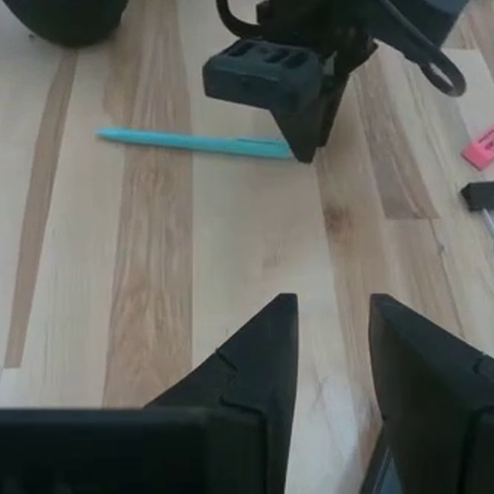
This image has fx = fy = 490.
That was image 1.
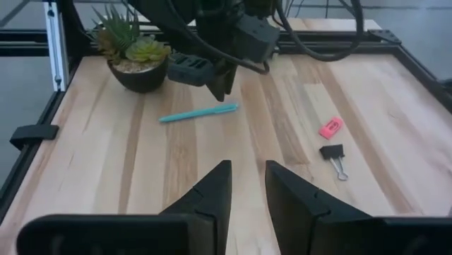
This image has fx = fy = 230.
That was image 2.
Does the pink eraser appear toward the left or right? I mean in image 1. right
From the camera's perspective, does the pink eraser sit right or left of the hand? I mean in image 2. right
